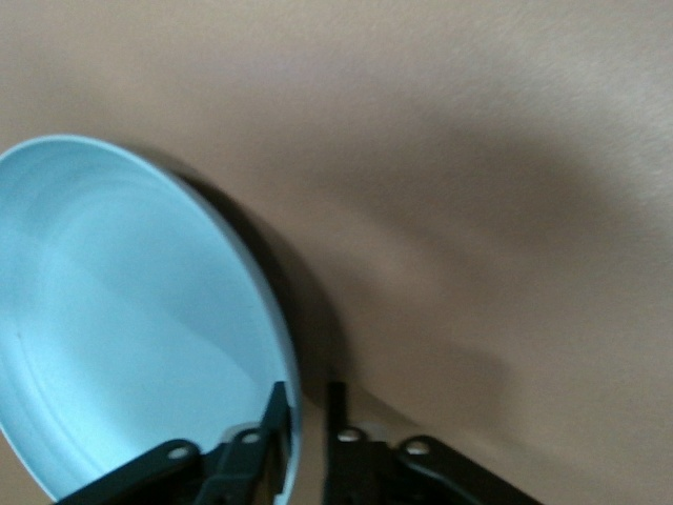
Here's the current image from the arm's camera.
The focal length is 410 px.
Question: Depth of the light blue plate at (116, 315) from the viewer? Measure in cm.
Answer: 20.1

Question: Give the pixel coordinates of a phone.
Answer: Phone not found.

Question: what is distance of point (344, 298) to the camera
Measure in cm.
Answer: 15.6

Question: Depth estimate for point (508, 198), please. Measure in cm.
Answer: 12.6

